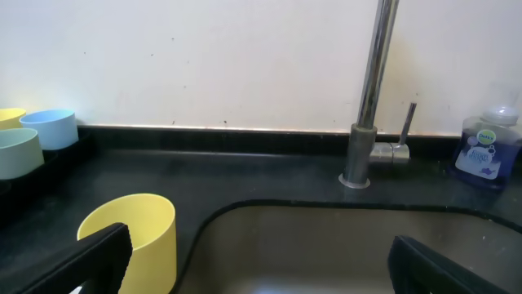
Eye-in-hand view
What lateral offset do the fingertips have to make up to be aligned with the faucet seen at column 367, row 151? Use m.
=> 0.150 m right
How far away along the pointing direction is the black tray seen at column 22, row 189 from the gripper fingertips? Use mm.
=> 209 mm
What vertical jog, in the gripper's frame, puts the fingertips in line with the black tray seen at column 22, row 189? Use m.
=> 0.136 m down
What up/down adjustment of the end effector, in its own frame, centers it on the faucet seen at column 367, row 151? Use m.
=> 0.109 m down
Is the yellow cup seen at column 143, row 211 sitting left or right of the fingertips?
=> Left
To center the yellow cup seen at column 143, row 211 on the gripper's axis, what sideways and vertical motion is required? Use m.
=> 0.116 m left, 0.101 m down
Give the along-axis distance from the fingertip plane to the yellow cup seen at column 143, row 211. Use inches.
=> 5.1 in
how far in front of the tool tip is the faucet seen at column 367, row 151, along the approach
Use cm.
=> 27.2 cm
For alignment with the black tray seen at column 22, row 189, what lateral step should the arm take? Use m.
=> 0.319 m left
